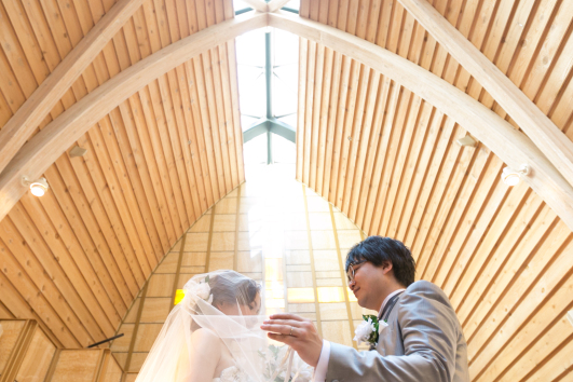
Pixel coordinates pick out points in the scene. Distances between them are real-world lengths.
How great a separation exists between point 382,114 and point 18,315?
15.9 feet

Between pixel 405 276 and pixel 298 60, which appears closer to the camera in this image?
pixel 405 276

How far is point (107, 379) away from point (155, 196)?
282 cm

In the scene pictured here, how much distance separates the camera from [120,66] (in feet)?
17.3

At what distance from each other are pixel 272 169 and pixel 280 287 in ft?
9.30

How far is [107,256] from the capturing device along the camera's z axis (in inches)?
244

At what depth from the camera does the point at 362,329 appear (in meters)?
2.00

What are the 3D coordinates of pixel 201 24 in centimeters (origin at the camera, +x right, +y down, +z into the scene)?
(-110, -214, 608)

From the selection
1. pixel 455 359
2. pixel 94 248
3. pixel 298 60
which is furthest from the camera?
pixel 298 60

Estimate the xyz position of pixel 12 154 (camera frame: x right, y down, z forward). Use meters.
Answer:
(-2.39, -0.31, 4.01)

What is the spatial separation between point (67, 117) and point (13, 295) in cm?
188

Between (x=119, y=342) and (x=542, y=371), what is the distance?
16.9 ft

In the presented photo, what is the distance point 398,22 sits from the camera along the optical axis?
17.4 ft

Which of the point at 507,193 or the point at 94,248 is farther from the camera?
the point at 94,248

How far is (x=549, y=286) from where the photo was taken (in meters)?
4.27

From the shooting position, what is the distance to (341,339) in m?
6.42

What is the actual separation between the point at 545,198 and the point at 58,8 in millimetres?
4592

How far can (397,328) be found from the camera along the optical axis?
1738 mm

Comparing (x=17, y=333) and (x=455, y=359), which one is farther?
(x=17, y=333)

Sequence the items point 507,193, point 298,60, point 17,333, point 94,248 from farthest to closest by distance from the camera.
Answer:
point 298,60 > point 94,248 > point 507,193 > point 17,333

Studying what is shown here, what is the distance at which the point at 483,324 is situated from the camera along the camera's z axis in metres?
5.30

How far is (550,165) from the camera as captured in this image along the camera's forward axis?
158 inches

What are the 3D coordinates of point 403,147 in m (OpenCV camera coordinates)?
(1.48, -0.55, 6.05)
